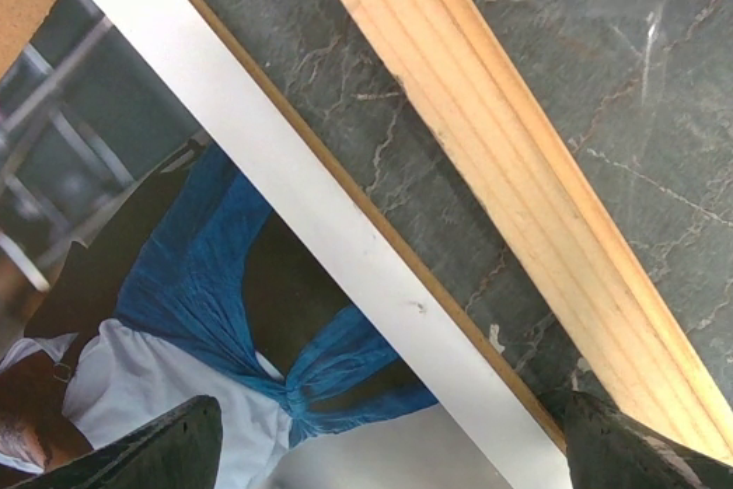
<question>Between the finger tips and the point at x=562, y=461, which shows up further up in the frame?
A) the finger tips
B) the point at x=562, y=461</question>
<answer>A</answer>
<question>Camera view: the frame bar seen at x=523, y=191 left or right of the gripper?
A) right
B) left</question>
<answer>A</answer>
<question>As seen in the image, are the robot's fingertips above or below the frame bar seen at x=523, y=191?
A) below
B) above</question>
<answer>A</answer>
